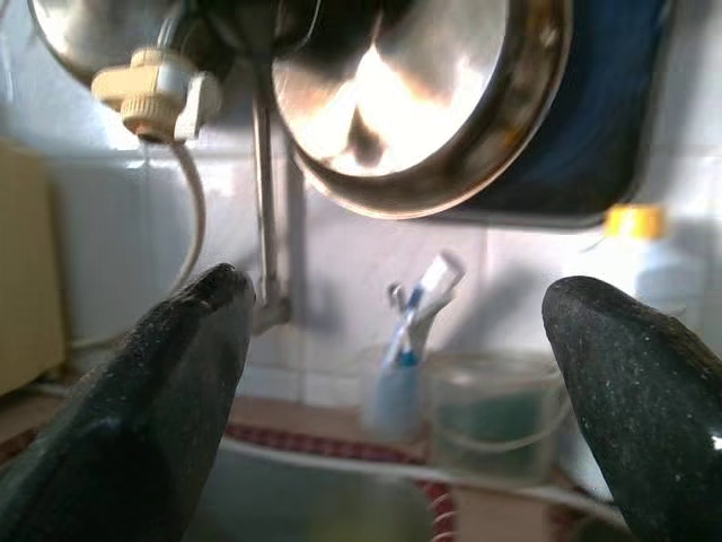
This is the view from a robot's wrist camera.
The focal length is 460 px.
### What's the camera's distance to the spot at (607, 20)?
33.2 cm, roughly.

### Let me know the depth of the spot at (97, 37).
I'd say 36.2 cm.

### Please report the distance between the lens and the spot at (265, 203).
Approximately 45.0 cm.

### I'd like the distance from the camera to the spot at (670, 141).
Somewhere near 38.4 cm.

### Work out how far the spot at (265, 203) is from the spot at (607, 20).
Approximately 32.4 cm.

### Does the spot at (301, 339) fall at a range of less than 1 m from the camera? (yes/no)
Yes

